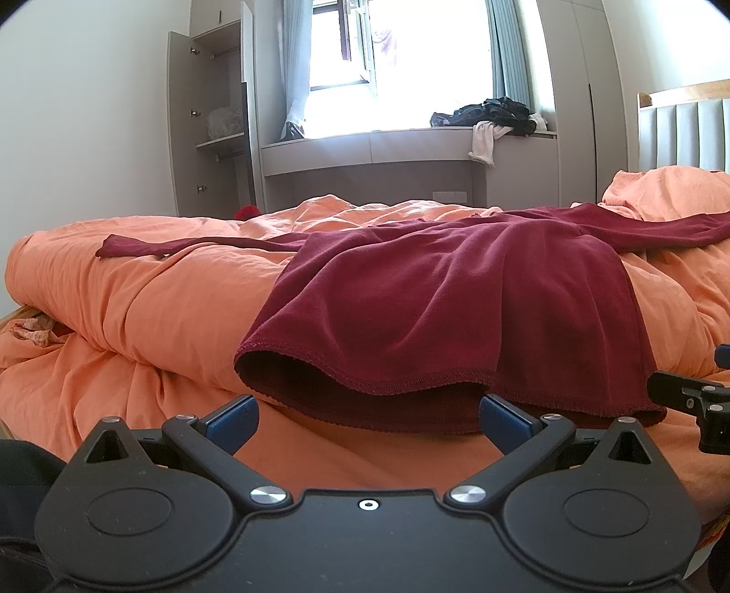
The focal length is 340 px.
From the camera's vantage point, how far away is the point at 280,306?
28.5cm

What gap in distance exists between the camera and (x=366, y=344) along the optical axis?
0.269 m

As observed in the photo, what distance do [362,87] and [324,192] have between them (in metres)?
0.935

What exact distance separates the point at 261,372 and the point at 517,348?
21.9 cm

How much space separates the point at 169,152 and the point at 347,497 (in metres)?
2.357

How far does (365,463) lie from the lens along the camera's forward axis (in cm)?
26.8

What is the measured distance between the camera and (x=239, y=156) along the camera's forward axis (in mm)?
2381

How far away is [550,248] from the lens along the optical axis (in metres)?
0.336

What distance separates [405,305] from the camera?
286 millimetres

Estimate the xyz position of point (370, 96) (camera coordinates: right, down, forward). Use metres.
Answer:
(-0.006, -1.687, 2.268)

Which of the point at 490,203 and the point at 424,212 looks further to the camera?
the point at 490,203

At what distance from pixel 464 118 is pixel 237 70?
72.93 inches

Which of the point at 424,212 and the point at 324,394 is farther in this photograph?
the point at 424,212

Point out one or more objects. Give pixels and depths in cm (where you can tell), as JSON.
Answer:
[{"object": "window seat", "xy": [411, 151]}, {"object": "open wardrobe", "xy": [210, 123], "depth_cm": 198.3}, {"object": "orange duvet", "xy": [160, 310], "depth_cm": 32.8}]

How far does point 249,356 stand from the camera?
25.7 cm

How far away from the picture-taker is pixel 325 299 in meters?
0.284

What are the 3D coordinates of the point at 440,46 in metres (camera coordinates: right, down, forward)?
(0.563, -2.181, 2.100)
